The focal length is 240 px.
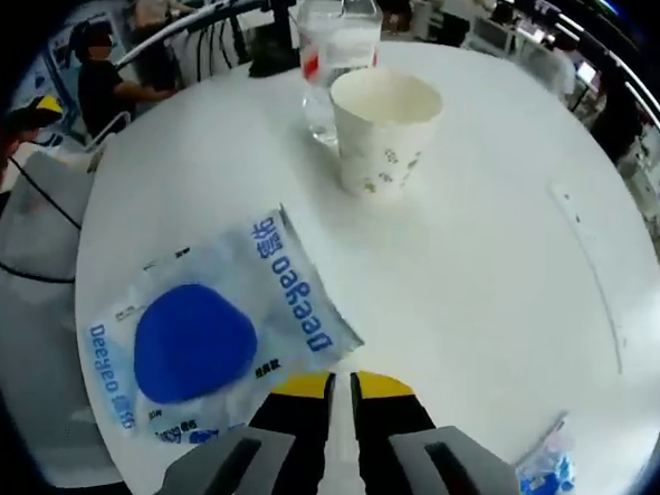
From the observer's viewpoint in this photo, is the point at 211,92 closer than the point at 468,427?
No

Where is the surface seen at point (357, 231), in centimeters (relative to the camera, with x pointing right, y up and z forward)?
(2.0, 1.1, 16.5)

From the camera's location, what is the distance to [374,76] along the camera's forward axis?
124 millimetres

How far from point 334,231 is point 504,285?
0.451 feet

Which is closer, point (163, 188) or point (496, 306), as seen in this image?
point (496, 306)

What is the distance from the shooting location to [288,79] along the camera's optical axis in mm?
272

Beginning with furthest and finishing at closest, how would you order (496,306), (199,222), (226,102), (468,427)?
(226,102) → (199,222) → (496,306) → (468,427)

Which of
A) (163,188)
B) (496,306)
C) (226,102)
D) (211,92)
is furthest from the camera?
(211,92)

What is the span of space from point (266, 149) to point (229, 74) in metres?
0.265

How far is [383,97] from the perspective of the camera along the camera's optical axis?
0.373 ft

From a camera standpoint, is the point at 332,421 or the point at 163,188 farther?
the point at 163,188

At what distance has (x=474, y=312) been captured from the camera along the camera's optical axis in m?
0.138

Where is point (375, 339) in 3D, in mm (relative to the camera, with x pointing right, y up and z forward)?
(28, -55, 134)

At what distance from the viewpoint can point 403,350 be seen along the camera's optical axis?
0.427 ft

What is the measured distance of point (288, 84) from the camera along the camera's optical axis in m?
0.264

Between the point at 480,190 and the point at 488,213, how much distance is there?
0.084 feet

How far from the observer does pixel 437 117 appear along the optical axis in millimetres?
101

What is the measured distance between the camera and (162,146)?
0.744ft

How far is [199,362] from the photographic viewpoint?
0.118m

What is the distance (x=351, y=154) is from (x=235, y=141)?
147 millimetres

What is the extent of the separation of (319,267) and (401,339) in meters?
0.070

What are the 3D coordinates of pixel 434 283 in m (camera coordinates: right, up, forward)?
(0.071, -0.024, 0.148)

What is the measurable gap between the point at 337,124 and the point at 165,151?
23.4 cm
